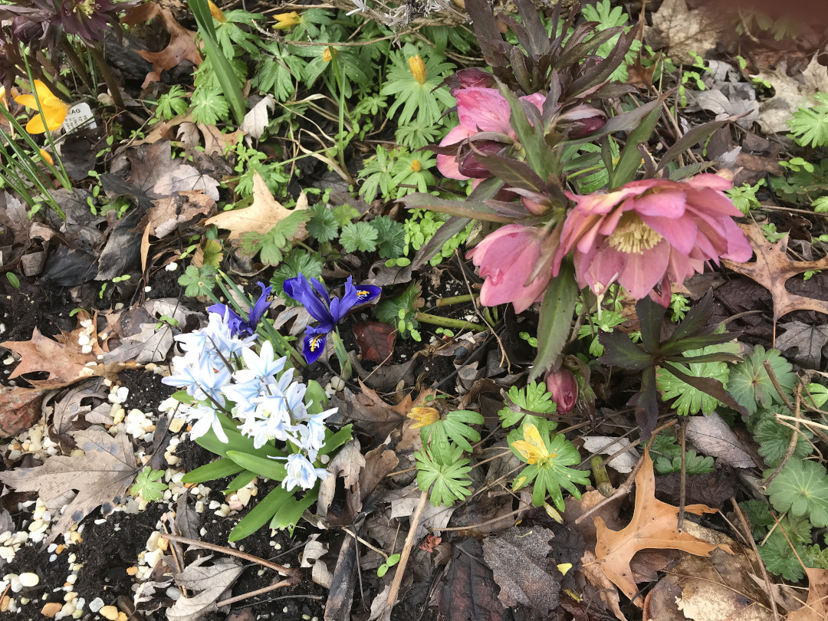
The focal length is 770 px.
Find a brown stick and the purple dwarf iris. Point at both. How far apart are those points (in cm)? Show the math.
Brown stick: pixel (234, 554), depth ≈ 37.6 cm
Purple dwarf iris: pixel (325, 308), depth ≈ 38.2 cm
Difference in the image plane ≈ 12.7 cm
Depth difference = 38.2 − 37.6 = 0.6 cm
Total distance = √(difference in the image plane² + depth difference²) = √(12.7² + 0.6²) = 12.7 cm
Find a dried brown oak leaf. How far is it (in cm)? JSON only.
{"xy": [644, 533], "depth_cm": 34.3}
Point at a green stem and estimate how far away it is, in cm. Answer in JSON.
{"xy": [448, 322], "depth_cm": 42.4}
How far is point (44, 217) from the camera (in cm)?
50.0
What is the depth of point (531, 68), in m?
0.331
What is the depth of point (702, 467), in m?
0.357
